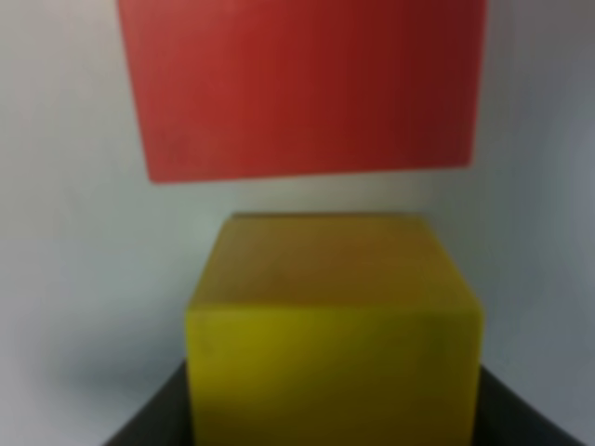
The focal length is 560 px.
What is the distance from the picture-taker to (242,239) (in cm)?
10.9

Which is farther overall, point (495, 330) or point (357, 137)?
point (495, 330)

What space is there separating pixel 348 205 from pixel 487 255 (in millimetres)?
34

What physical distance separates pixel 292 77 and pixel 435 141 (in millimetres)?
31

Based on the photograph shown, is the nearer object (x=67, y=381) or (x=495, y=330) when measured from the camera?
(x=67, y=381)

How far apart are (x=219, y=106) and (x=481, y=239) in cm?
6.3

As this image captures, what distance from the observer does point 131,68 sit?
10.3 cm

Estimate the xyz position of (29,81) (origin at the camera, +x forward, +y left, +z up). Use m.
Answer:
(0.107, 0.051, 0.028)

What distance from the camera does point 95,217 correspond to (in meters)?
0.12

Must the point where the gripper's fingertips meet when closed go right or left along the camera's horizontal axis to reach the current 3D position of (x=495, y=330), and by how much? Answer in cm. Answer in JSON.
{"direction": "right", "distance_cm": 4.2}

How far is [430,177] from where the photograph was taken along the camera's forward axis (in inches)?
4.59

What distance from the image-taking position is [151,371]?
13.7 cm

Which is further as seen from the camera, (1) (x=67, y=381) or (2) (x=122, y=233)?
(2) (x=122, y=233)

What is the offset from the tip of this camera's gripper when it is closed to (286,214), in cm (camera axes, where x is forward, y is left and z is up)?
(0.0, 0.7, 3.3)

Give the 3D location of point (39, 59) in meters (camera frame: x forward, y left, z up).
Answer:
(0.106, 0.048, 0.031)

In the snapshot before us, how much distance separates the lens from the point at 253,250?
105mm

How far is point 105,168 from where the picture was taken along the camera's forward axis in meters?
0.12

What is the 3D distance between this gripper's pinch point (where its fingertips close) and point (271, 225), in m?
0.03

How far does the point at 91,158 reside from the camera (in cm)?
11.4

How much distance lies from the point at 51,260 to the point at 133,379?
0.04m

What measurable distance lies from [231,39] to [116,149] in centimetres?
3.3

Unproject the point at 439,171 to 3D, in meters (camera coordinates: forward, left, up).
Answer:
(0.116, -0.030, 0.011)

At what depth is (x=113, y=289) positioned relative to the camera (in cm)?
12.7

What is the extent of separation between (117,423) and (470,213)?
0.275ft
